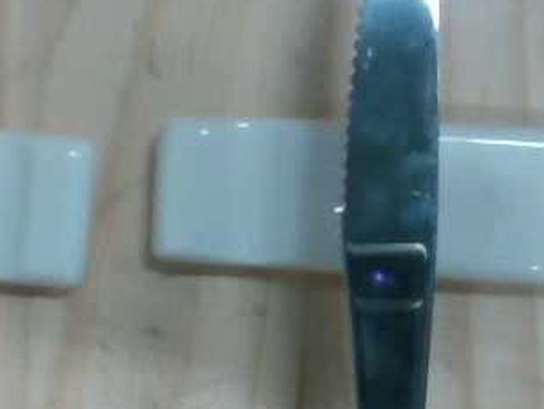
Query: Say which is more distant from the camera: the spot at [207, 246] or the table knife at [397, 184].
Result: Looks like the spot at [207, 246].
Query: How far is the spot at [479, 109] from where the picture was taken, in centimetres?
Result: Looks like 25.4 cm.
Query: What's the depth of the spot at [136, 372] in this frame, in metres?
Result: Around 0.247 m.
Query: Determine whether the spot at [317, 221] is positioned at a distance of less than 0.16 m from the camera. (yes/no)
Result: No.
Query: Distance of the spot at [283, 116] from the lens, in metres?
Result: Its depth is about 0.251 m.
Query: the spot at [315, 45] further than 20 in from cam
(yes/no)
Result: No.
